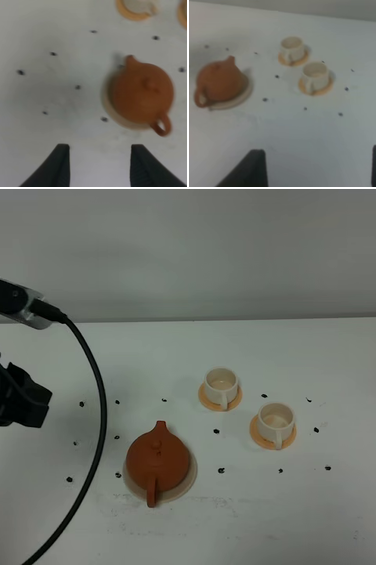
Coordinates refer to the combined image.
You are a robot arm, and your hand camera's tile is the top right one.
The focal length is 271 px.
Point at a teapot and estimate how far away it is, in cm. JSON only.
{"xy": [219, 82], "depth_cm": 52.1}
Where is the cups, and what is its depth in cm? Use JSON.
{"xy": [316, 74], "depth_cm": 58.0}
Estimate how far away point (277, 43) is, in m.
0.712
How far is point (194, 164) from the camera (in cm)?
46.9
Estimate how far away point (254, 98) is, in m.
0.574
